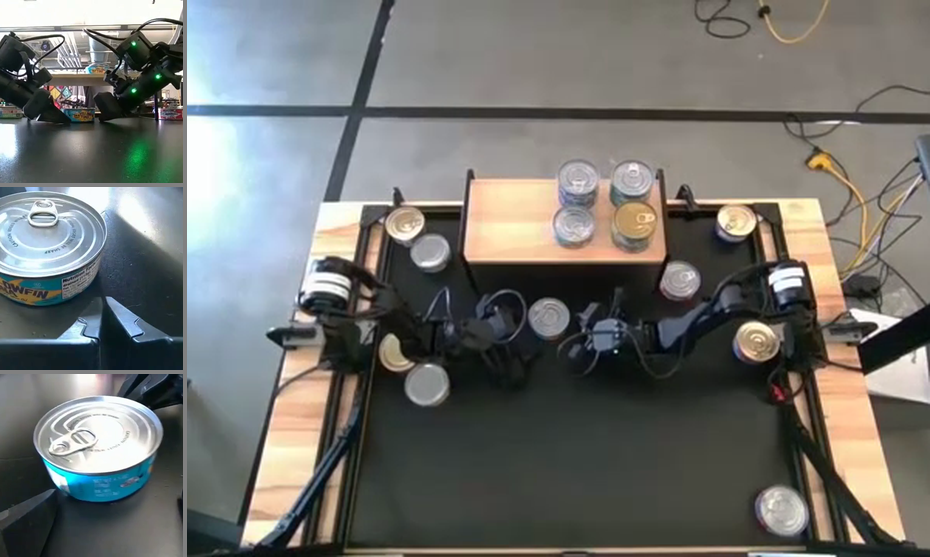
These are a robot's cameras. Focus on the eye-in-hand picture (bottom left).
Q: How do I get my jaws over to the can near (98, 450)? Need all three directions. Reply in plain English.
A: 1.4 cm to the left, 3.1 cm up and 0.2 cm back, gripper frame.
